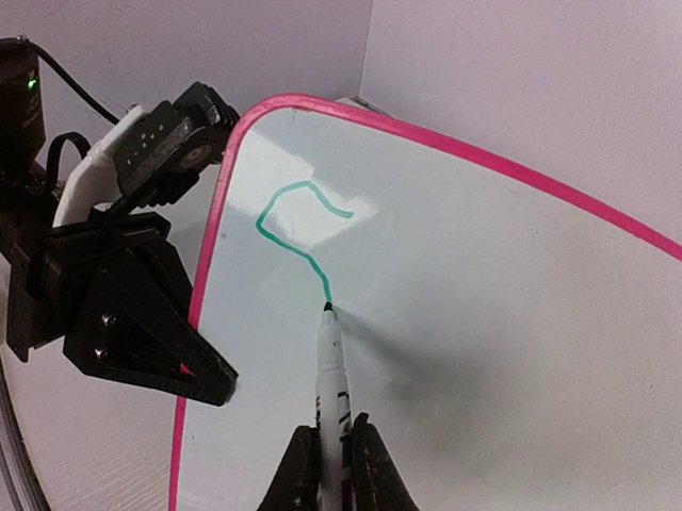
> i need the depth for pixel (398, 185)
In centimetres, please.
11.8
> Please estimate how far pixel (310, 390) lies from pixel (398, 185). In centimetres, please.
8.7
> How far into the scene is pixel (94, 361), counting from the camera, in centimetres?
14.2
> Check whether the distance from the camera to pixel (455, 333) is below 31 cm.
Yes
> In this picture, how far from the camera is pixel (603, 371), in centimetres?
11.4
